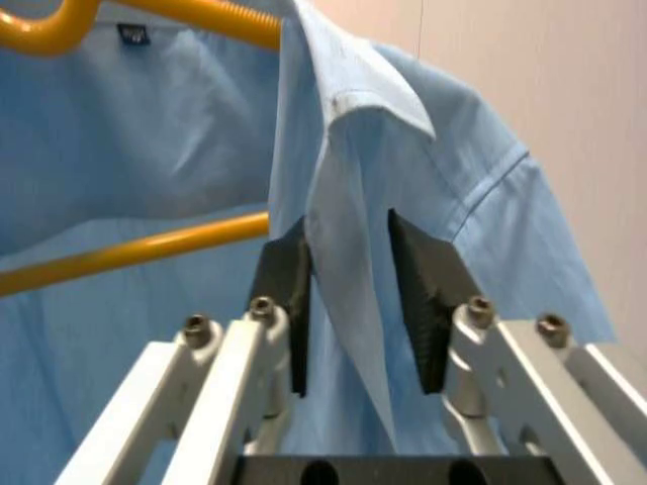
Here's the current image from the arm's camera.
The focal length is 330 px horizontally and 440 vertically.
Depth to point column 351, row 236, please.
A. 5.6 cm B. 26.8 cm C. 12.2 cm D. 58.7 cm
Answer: C
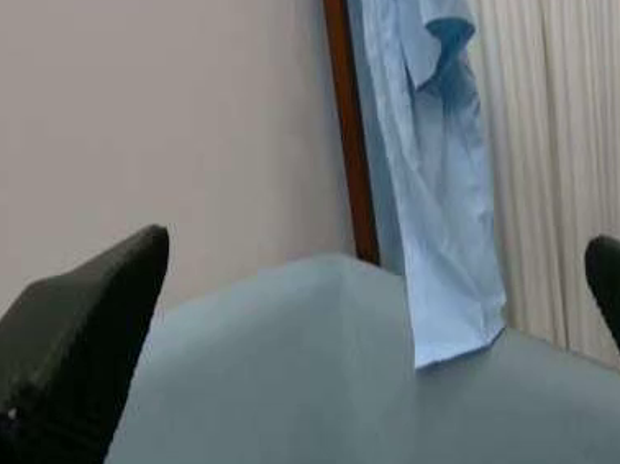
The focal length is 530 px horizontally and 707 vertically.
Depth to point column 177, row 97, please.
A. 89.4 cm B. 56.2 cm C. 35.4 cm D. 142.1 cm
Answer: A
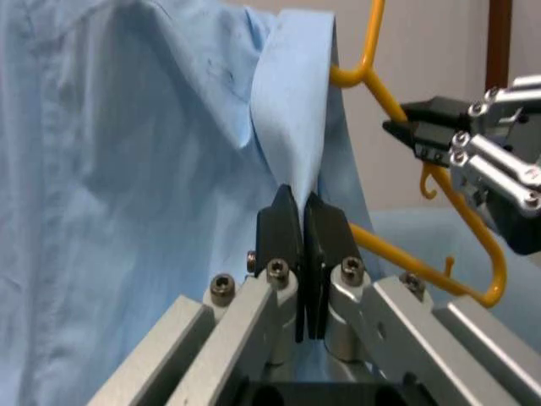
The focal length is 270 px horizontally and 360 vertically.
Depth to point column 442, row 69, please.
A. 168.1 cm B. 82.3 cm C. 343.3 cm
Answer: B
